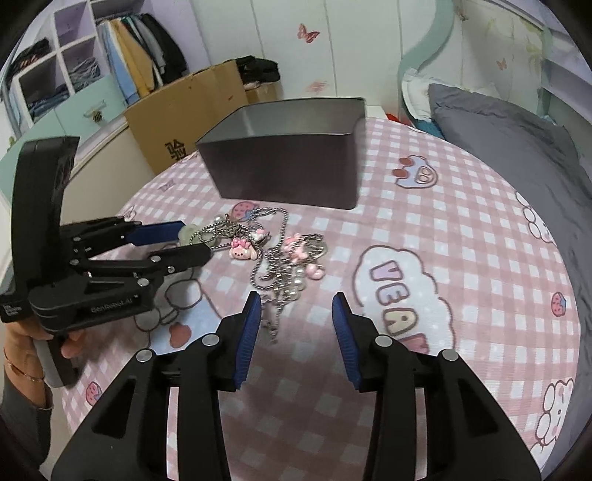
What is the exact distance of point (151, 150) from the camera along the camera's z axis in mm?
811

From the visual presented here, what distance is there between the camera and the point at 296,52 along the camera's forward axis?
96.8cm

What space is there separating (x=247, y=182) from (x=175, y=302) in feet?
0.392

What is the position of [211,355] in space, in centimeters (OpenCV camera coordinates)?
(-2.9, 3.9, 6.9)

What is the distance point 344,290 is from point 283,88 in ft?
4.609

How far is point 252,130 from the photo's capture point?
211 millimetres

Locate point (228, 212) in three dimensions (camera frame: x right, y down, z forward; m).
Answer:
(-0.063, -0.027, 0.211)

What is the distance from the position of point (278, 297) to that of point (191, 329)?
0.218 ft

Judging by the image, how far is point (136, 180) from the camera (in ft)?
2.756

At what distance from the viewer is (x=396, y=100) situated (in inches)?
42.79

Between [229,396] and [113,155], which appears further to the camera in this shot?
[113,155]

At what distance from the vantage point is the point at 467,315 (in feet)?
0.356

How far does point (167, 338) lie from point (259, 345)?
0.072 m

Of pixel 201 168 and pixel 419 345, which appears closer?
pixel 419 345

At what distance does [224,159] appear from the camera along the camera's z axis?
0.603ft

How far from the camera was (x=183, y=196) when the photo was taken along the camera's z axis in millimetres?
249

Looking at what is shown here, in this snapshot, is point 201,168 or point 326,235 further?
point 201,168
